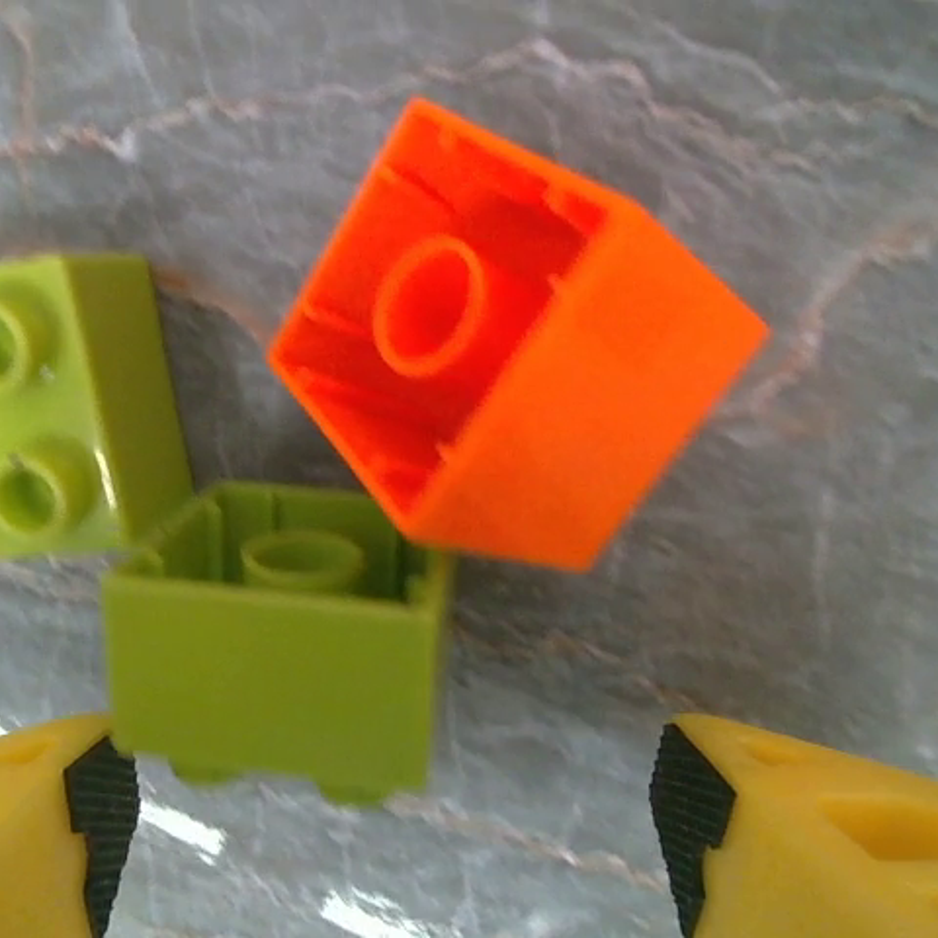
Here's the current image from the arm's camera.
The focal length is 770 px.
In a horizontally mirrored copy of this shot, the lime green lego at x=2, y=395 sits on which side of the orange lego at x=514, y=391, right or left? right
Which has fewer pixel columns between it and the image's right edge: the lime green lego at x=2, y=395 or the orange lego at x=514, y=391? the orange lego
